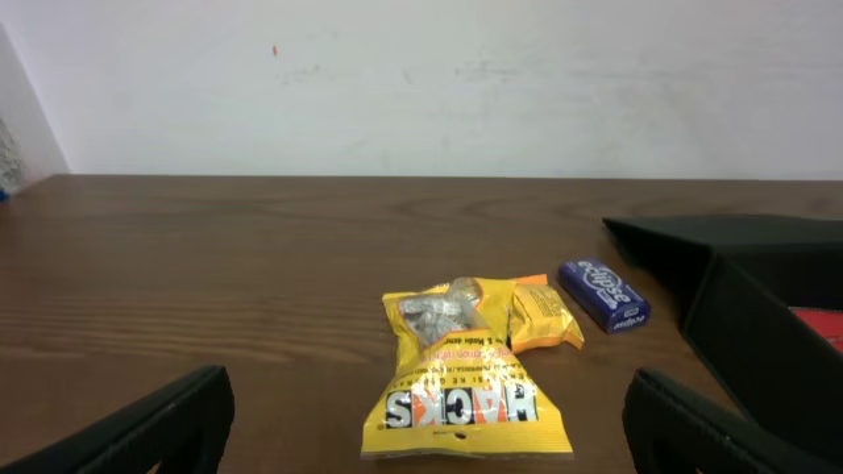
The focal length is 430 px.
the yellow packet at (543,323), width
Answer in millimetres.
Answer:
The yellow packet at (543,323) measures 48 millimetres across.
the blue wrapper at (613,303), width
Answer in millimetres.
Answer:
The blue wrapper at (613,303) measures 40 millimetres across.
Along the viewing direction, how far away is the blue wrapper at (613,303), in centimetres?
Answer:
The blue wrapper at (613,303) is at a depth of 33.9 centimetres.
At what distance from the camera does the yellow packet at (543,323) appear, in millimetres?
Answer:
The estimated depth of the yellow packet at (543,323) from the camera is 317 millimetres.
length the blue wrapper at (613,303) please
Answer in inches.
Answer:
Along its longest axis, the blue wrapper at (613,303) measures 3.0 inches.
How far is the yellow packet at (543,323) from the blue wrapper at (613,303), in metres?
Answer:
Taking depth into account, the yellow packet at (543,323) and the blue wrapper at (613,303) are 0.067 metres apart.
